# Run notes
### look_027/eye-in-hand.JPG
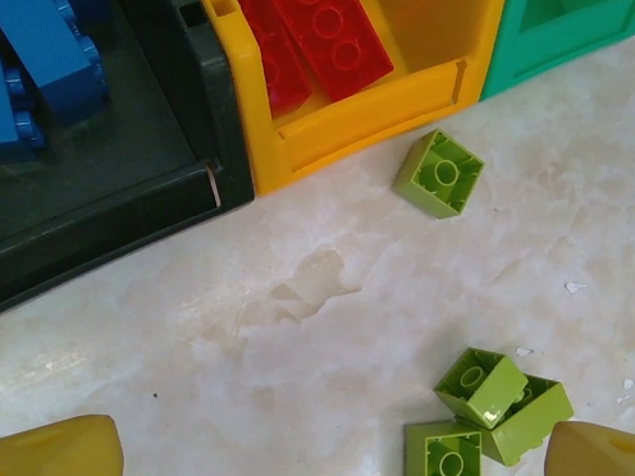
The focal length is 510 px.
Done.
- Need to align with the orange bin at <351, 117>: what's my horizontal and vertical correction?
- 0.7 cm to the right, then 3.4 cm up
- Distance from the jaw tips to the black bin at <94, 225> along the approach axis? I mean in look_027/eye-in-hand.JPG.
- approximately 9.8 cm
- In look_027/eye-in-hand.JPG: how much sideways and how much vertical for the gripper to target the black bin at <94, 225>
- 8.6 cm to the left, then 0.4 cm up
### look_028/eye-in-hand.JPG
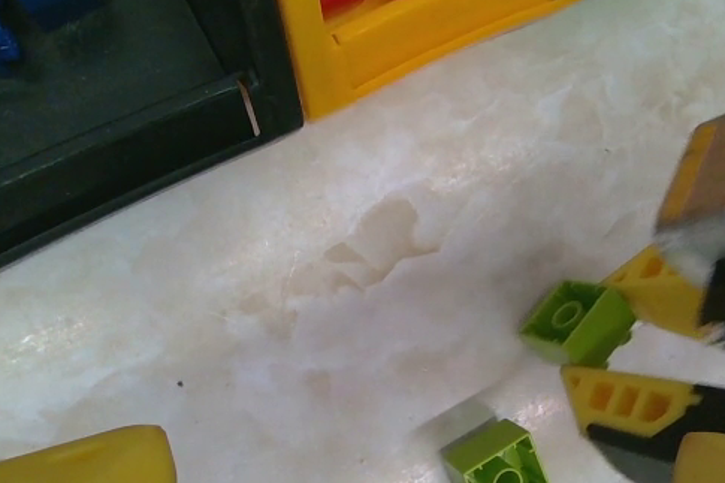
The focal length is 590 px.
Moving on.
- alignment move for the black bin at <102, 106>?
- 10.5 cm to the left, then 2.9 cm up
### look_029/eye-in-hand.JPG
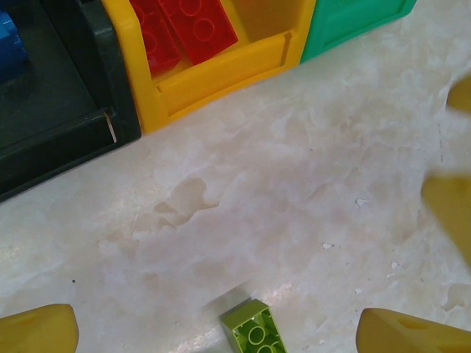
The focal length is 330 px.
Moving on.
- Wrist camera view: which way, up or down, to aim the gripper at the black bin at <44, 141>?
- up
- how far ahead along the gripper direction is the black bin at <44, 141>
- approximately 8.5 cm
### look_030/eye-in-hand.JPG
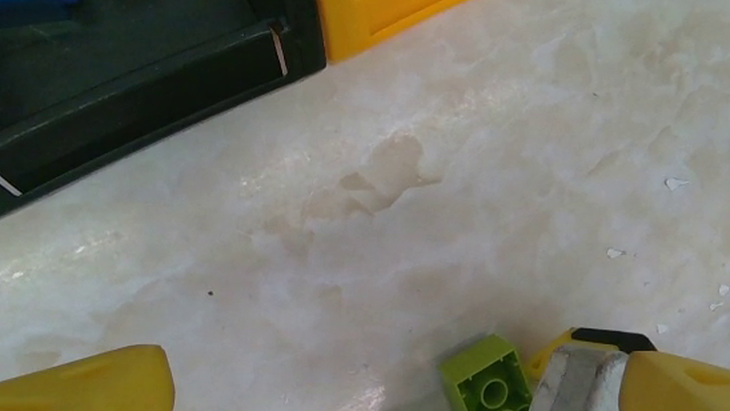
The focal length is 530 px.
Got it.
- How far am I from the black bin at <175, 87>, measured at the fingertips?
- approximately 11.6 cm
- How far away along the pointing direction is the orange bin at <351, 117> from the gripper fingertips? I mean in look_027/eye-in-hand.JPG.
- approximately 14.7 cm
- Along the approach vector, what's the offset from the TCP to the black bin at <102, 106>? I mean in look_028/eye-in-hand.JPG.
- approximately 12.0 cm
